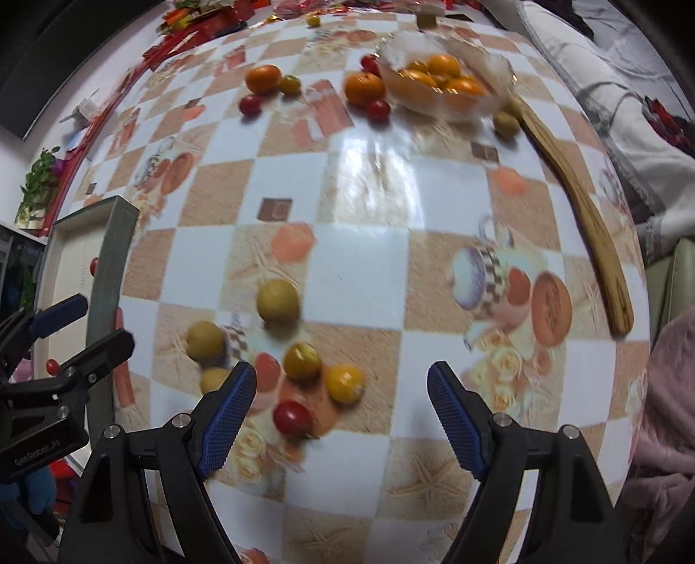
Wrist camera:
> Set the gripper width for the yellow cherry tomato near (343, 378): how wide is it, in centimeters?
around 2.1cm
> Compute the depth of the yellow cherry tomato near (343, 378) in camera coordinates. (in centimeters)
around 13.9cm
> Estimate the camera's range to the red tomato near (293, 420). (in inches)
around 5.4in
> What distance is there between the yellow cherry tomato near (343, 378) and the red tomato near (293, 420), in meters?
around 0.038m
